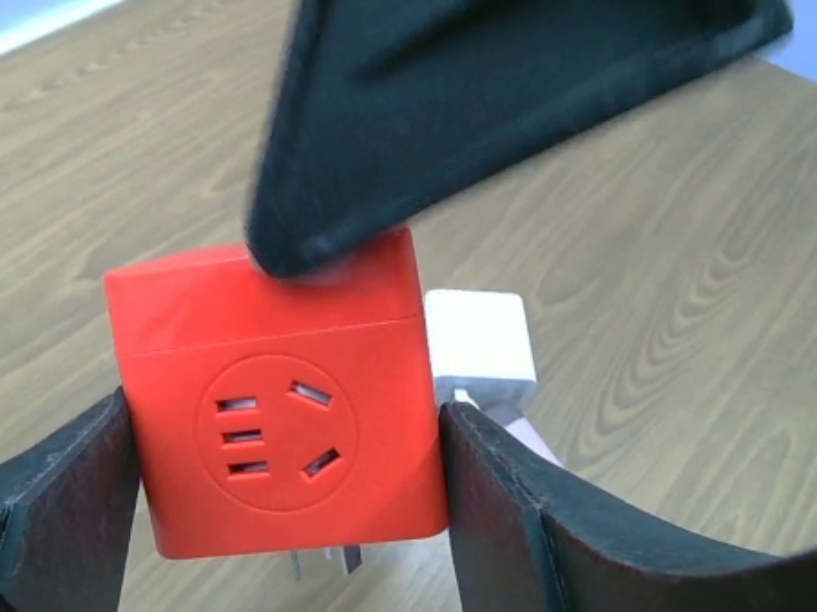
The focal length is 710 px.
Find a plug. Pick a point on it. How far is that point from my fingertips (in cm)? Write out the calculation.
Where the fingertips would meet: at (294, 411), depth: about 14.9 cm
Plug: at (283, 395), depth: about 12.9 cm
Forward = object depth - fingertip depth = 12.9 - 14.9 = -2.0 cm
Right of the fingertips: about -0.1 cm
Down from the fingertips: about -0.5 cm
Total distance = sqrt(forward^2 + right^2 + down^2) = sqrt((-2.0)^2 + (-0.1)^2 + (-0.5)^2) = 2.1 cm
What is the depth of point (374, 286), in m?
0.125
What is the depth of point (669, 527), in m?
0.081
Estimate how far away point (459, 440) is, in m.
0.127
